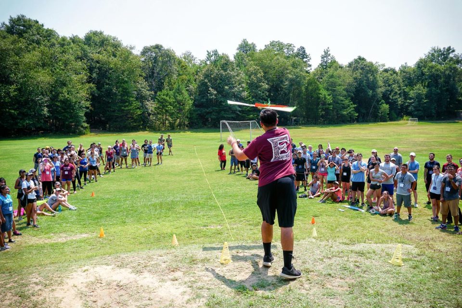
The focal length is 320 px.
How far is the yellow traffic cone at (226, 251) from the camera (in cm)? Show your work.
Opposite edges: (224, 241), (227, 264)
True span ≈ 38.7 cm
Span in the image = √((227 − 224)² + (264 − 241)²) = 23 px
Depth = focal length × true span / span in the image = 320 × 38.7 / 23 = 538.4 cm
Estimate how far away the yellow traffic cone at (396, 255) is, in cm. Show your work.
Opposite edges: (397, 243), (397, 266)
True span ≈ 37.5 cm
Span in the image = 266 − 243 = 23 px
Depth = focal length × true span / span in the image = 320 × 37.5 / 23 = 521.7 cm
